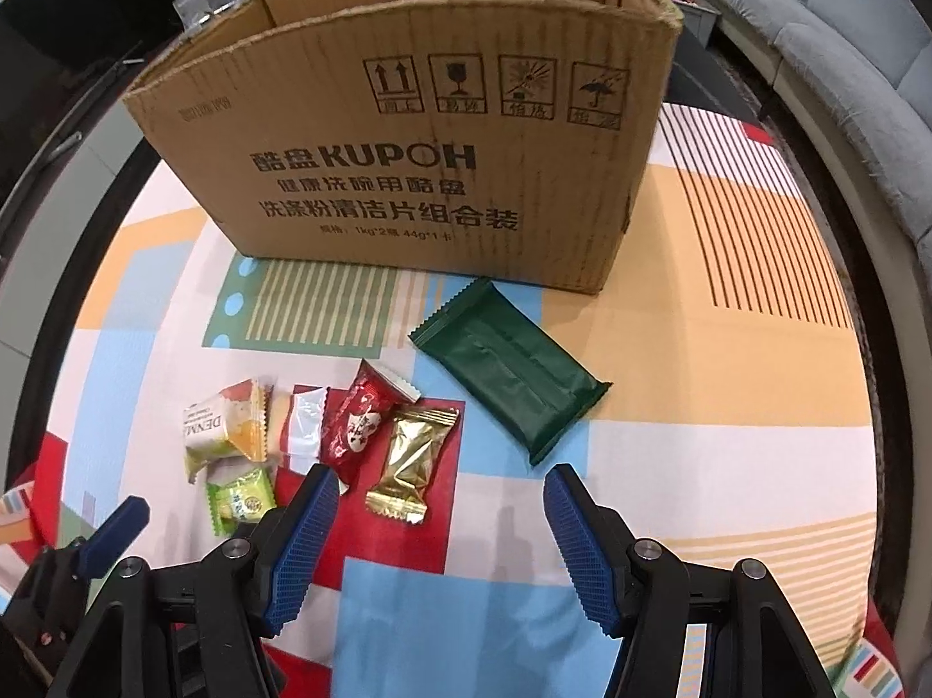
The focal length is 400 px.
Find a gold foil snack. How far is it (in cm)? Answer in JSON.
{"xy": [419, 429], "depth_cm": 18.4}
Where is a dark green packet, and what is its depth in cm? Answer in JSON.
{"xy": [480, 336], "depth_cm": 19.5}
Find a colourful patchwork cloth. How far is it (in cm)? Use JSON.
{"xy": [729, 441], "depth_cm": 16.4}
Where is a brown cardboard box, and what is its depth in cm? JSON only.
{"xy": [448, 111], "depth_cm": 11.2}
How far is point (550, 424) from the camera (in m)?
0.173
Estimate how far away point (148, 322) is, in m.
0.257
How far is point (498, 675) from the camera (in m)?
0.144
